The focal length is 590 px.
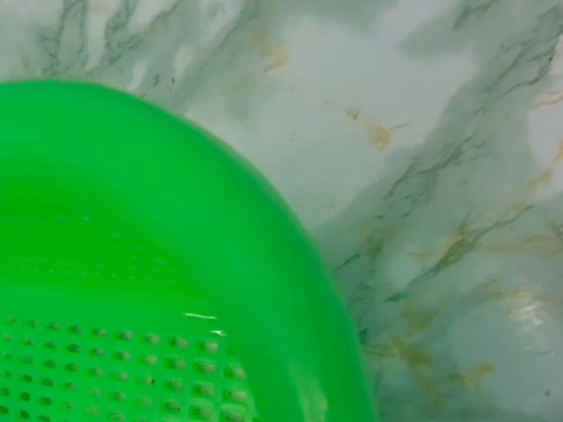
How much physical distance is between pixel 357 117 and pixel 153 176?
0.09 meters

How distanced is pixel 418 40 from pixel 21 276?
0.16 meters

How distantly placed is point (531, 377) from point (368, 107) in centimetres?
8.1

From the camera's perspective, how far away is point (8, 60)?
0.807 feet

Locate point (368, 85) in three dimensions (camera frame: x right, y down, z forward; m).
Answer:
(0.025, -0.033, 0.172)

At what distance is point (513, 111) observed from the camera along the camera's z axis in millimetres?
153

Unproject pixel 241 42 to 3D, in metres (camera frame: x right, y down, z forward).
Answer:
(-0.012, -0.049, 0.193)

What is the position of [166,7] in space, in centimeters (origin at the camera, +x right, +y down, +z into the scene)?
(-3.9, -6.4, 20.9)

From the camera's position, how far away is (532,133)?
0.493ft

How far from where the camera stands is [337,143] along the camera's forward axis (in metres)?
0.17

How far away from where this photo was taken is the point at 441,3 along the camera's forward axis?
0.17 m

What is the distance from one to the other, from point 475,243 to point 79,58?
15.8 centimetres

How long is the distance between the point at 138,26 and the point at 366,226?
0.359 feet

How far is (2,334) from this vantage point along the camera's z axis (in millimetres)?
228

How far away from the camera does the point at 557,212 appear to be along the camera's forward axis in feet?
0.48

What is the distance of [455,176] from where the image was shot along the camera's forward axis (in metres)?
0.16

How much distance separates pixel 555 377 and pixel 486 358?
0.054ft

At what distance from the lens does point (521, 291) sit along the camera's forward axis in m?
0.15
